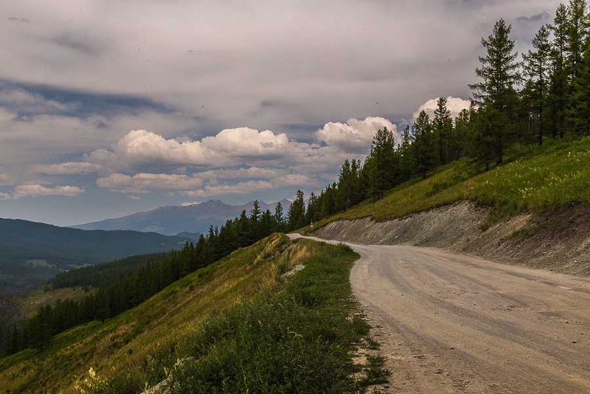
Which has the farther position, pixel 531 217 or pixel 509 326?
pixel 531 217

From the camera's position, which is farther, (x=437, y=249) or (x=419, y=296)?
(x=437, y=249)

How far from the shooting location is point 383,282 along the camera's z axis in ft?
39.4

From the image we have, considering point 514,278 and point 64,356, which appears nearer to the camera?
point 514,278

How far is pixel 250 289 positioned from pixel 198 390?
34.5ft

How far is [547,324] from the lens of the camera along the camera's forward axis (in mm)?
6215

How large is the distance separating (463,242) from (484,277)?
9.59 m

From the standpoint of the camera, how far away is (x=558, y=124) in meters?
37.6

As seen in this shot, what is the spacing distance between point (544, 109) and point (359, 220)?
1179 inches

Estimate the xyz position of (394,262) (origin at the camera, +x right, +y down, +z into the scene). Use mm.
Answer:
(5565, 3655, 16719)

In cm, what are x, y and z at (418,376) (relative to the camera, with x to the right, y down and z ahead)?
(190, 276, 459)

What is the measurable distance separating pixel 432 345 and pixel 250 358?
3522mm

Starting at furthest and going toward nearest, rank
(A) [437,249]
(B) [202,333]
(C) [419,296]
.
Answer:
(A) [437,249], (C) [419,296], (B) [202,333]

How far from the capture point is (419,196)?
3844 cm

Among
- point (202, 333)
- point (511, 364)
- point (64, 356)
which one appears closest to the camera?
point (511, 364)

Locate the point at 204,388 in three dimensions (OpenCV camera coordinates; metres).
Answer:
(-1.29, 2.72, 4.24)

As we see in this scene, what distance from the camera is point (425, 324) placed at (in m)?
6.93

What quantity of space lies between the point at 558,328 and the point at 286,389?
5716 millimetres

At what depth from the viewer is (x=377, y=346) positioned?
5887 millimetres

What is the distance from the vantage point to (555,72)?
121 feet

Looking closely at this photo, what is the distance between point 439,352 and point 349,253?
1690 centimetres

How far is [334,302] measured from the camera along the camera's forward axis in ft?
30.3

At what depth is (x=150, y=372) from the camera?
638 centimetres
